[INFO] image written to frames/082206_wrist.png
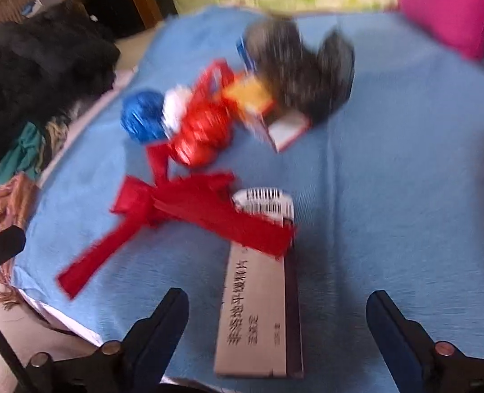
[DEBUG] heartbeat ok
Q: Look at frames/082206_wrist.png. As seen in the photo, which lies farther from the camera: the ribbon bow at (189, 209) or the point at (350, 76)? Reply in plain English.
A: the point at (350, 76)
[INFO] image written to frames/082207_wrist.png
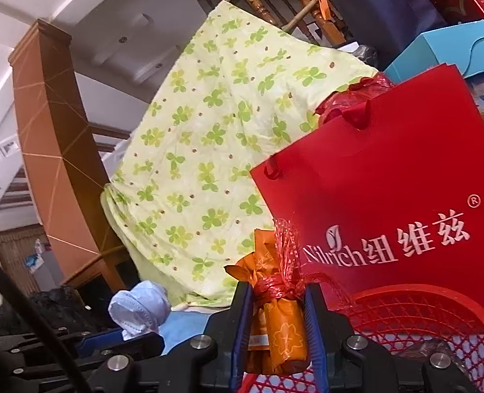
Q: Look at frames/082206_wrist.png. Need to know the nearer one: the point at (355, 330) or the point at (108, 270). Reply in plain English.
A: It's the point at (355, 330).
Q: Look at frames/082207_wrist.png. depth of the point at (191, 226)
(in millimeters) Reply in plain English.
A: The camera is 1284 millimetres from the point at (191, 226).
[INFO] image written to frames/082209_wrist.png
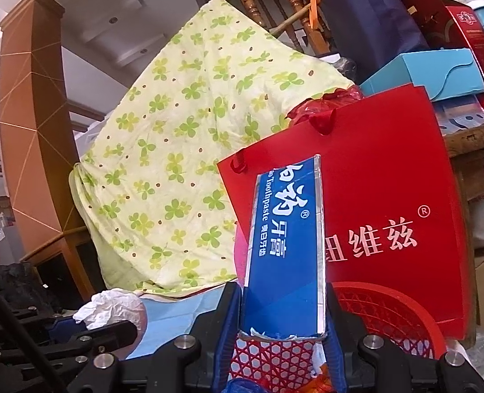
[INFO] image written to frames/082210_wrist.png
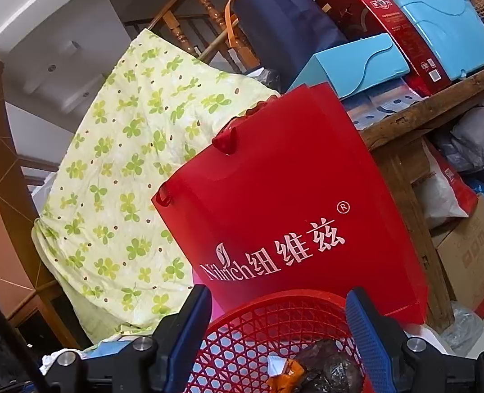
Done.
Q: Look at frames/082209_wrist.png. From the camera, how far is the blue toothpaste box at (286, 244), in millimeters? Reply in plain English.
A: 117 millimetres, roughly.
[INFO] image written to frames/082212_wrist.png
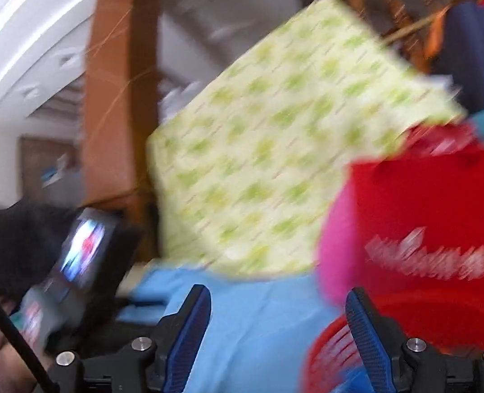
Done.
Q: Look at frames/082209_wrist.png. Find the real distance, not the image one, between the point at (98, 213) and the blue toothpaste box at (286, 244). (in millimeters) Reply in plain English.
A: They're about 1371 millimetres apart.
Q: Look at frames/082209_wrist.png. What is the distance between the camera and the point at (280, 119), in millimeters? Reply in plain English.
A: 761 millimetres or so.
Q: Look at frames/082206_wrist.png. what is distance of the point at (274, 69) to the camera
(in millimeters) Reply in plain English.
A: The camera is 219 millimetres from the point at (274, 69).
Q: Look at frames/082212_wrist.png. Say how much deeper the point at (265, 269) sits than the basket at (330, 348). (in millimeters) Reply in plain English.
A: It's 812 millimetres deeper.
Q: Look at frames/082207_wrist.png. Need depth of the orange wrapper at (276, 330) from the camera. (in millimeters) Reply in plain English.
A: The depth is 100 millimetres.
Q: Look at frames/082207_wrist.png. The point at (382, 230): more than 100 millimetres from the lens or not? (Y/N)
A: Y.
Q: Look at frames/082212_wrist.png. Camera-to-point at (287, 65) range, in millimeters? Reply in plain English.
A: Estimated at 1294 millimetres.
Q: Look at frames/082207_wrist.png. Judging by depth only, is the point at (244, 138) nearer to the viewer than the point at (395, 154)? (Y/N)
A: N.
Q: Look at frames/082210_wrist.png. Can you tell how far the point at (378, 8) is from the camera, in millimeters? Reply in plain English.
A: Maybe 501 millimetres.
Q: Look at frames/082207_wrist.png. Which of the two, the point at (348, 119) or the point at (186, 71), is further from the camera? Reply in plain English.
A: Probably the point at (186, 71).
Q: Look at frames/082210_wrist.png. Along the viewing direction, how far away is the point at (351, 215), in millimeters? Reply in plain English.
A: 272 millimetres or so.
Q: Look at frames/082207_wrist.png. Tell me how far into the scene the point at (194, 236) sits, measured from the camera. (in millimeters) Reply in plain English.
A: The depth is 1269 millimetres.
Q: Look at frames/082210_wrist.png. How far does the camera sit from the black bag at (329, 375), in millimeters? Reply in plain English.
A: It's about 199 millimetres away.
